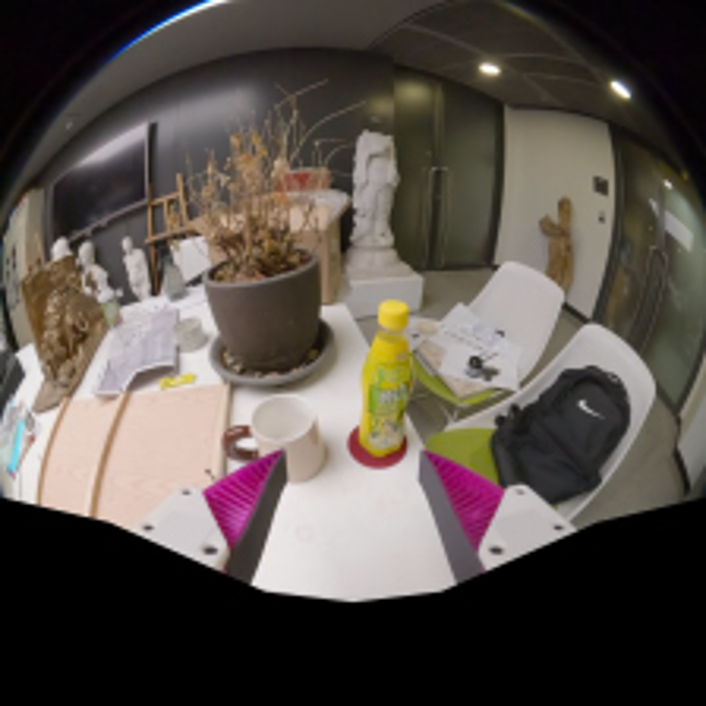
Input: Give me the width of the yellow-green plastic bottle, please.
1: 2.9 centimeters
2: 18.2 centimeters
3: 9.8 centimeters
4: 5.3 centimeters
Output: 4
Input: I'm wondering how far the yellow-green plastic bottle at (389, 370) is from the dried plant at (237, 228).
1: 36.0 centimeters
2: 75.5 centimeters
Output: 1
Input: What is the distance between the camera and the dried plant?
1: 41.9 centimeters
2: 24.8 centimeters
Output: 1
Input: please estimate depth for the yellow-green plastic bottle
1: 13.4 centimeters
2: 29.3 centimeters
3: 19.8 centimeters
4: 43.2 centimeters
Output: 2
